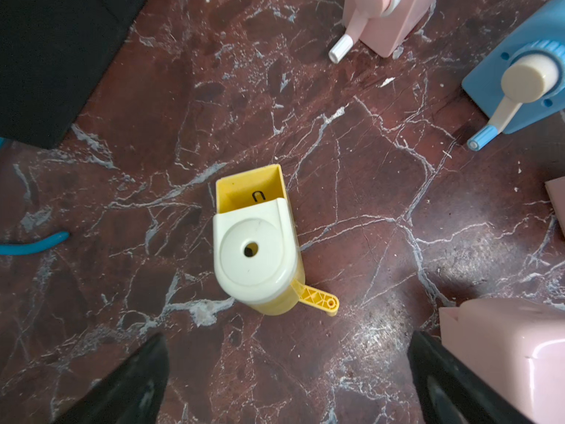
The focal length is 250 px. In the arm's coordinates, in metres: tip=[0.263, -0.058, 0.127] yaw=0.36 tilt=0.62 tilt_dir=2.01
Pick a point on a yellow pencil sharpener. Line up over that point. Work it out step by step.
Yellow pencil sharpener: at (259, 268)
Where the gripper would land: (296, 295)
Offset right in the picture ≈ -0.017 m
Offset up in the picture ≈ 0.022 m
Picture right, in the arm's axes = (cos(yaw), sin(yaw)) = (cos(0.36), sin(0.36)) = (0.936, 0.352)
Picture up, in the arm's axes = (-sin(yaw), cos(yaw)) = (-0.352, 0.936)
Move = offset right × picture right + offset up × picture up = -0.017 × (0.936, 0.352) + 0.022 × (-0.352, 0.936) = (-0.024, 0.015) m
New position = tip + move = (0.263, -0.058) + (-0.024, 0.015) = (0.239, -0.043) m
Length of the move = √((-0.024)² + 0.015²) = 0.028 m
Lined up to begin with (within 0.02 m)? 0.028 ≥ 0.02, so no
